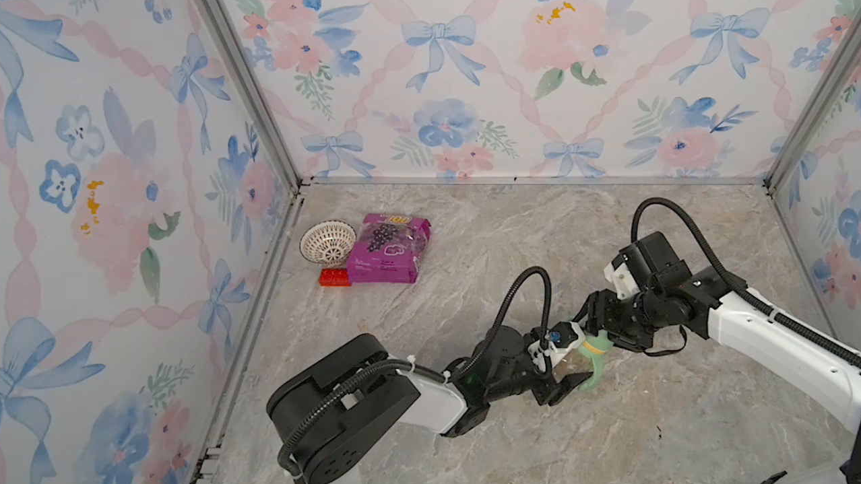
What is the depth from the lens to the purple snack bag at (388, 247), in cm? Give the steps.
Physical span ≈ 14.4 cm
Edge pixels: (353, 247), (424, 247)
Span in pixels = 424 − 353 = 71 px
Focal length ≈ 500 px
Distance from the camera = focal length × physical span ÷ span in pixels = 500 × 14.4 ÷ 71 = 101.4 cm
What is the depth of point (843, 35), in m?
0.97
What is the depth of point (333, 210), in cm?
118.3
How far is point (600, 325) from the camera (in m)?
0.73
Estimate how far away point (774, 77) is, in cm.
105.7
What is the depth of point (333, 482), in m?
0.49
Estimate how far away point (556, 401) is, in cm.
79.8
